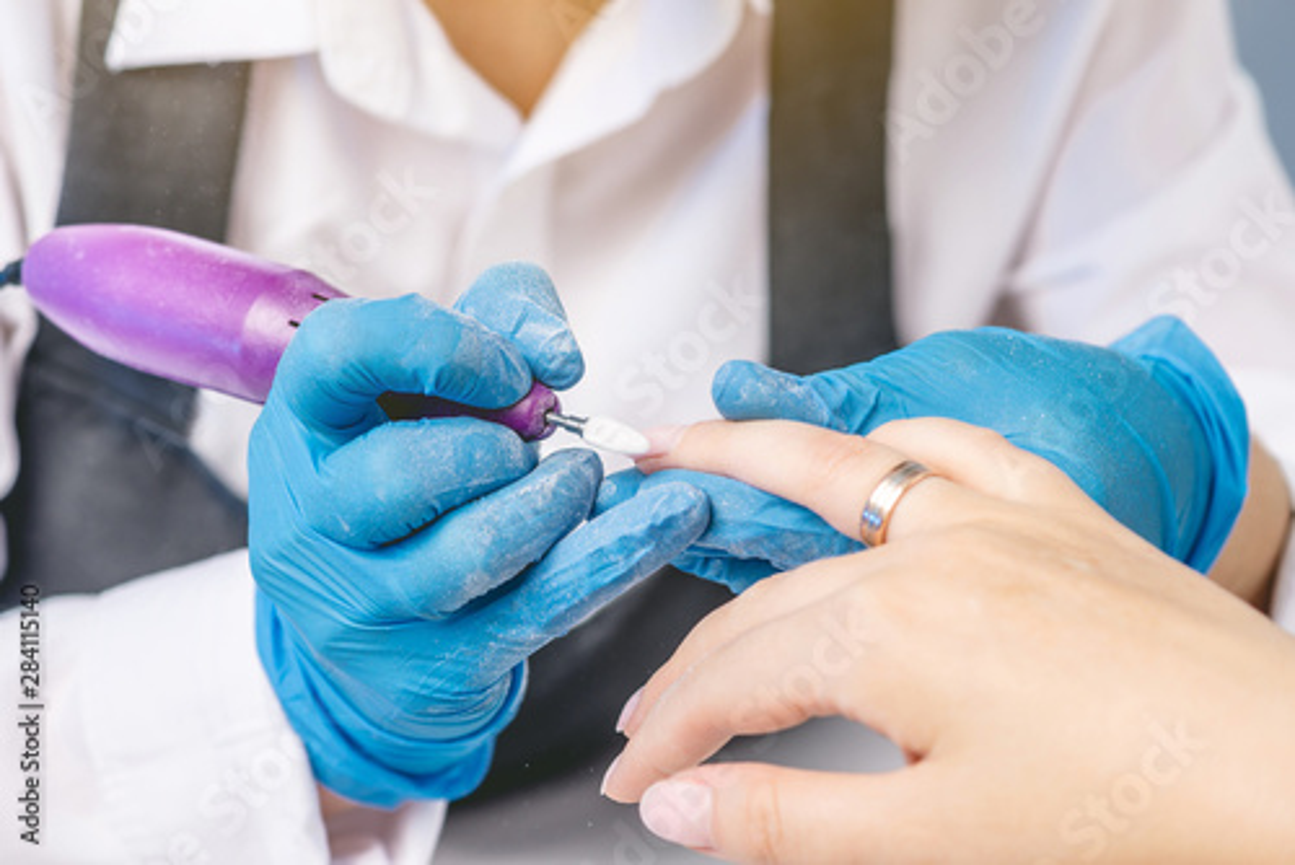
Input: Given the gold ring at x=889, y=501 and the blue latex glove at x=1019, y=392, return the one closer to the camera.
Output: The gold ring
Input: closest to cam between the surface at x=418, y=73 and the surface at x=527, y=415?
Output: The surface at x=527, y=415
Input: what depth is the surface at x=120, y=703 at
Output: 16.2 inches
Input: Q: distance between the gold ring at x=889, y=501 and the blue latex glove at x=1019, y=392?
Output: 3.0 inches
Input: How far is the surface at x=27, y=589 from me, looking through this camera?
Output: 17.5 inches
